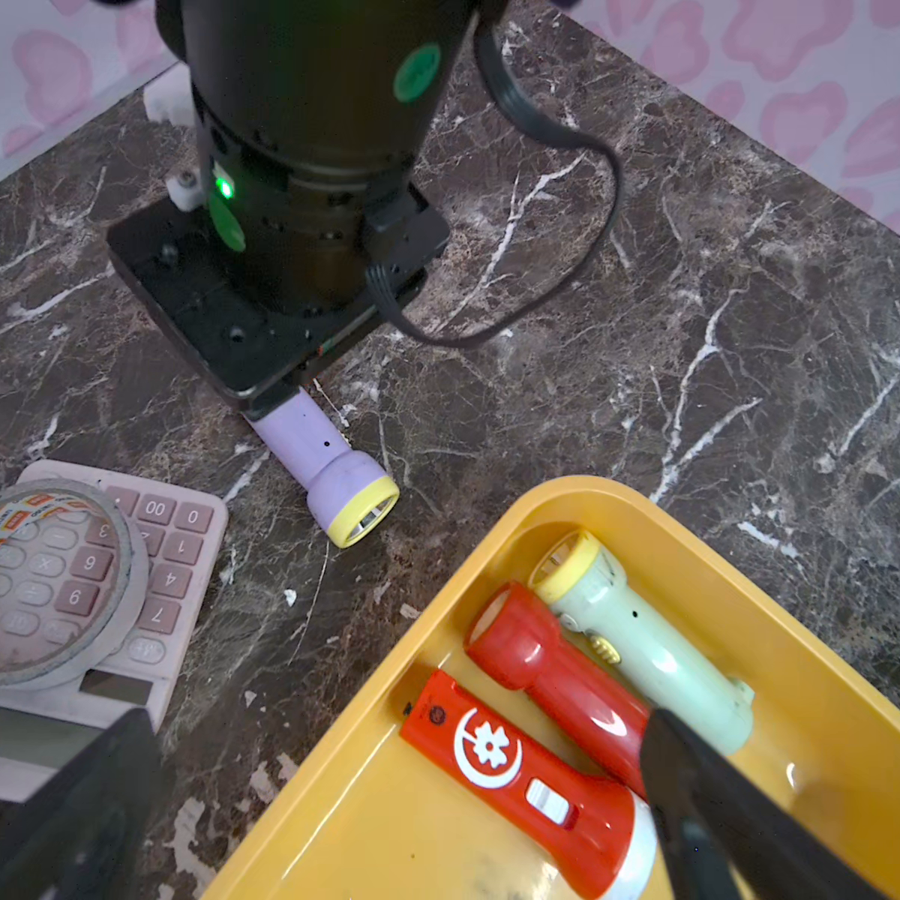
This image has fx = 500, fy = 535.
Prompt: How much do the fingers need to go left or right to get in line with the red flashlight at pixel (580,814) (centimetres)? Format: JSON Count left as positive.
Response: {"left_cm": -8.0}

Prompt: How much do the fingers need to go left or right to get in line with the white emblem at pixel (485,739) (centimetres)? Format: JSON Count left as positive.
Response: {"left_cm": -4.0}

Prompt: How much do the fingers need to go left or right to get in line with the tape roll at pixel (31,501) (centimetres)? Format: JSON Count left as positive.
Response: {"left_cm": 18.7}

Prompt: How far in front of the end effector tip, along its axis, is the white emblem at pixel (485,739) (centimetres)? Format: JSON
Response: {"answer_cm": 9.1}

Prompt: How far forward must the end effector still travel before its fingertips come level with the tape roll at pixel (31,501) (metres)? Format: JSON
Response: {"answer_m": 0.155}

